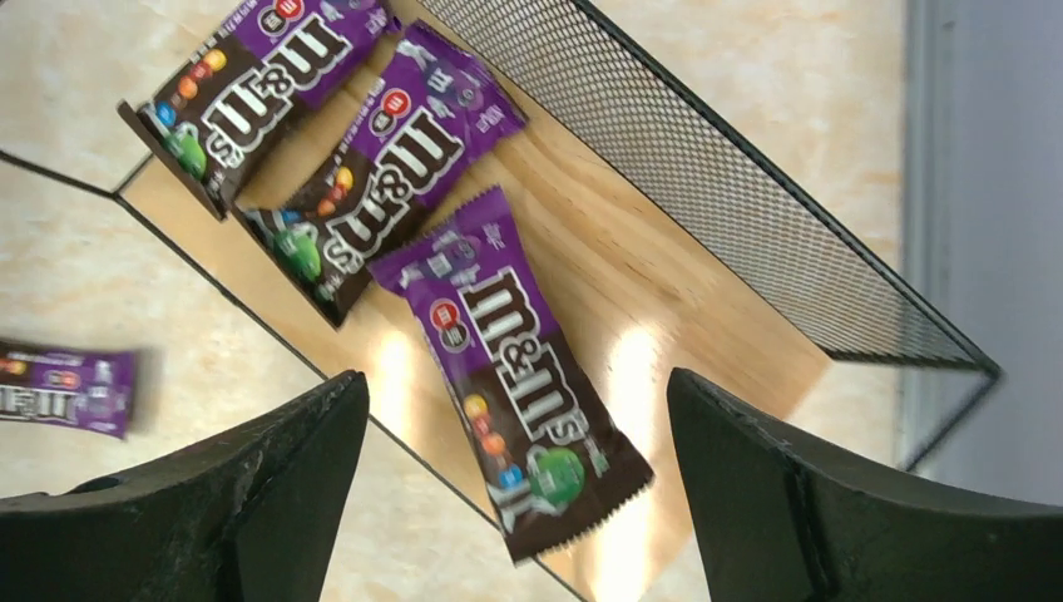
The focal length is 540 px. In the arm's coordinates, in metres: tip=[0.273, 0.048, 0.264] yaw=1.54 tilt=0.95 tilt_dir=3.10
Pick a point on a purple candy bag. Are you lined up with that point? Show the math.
Purple candy bag: at (64, 385)
Going straight down, the gripper lands at: (517, 370)
Offset right in the picture ≈ -0.321 m
Offset up in the picture ≈ -0.020 m
Picture right, in the arm's axes = (cos(yaw), sin(yaw)) = (cos(1.54), sin(1.54)) = (0.031, 1.000)
Picture up, in the arm's axes = (-sin(yaw), cos(yaw)) = (-1.000, 0.031)
Move = offset right × picture right + offset up × picture up = -0.321 × (0.031, 1.000) + (-0.020) × (-1.000, 0.031) = (0.010, -0.322) m
New position = tip + move = (0.273, 0.048) + (0.010, -0.322) = (0.283, -0.274) m
Distance to move = √(0.010² + (-0.322)²) = 0.322 m
Lined up (within 0.02 m)? 0.322 ≥ 0.02, so no
